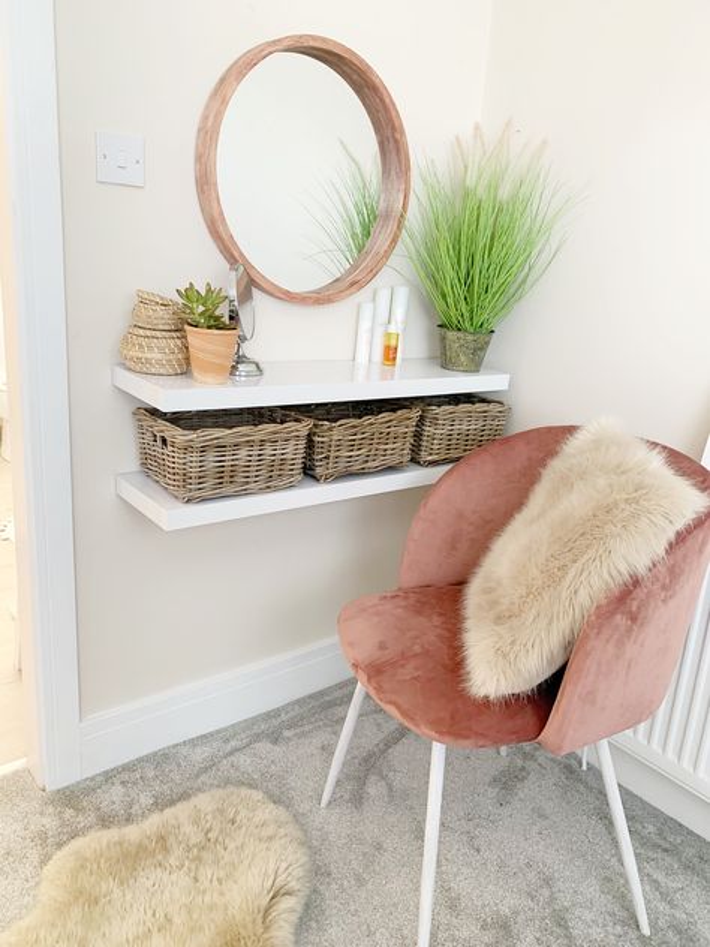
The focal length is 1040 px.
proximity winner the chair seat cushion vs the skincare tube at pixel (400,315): the chair seat cushion
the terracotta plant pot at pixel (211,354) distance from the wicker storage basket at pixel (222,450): 0.15 meters
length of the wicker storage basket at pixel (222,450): 0.27 meters
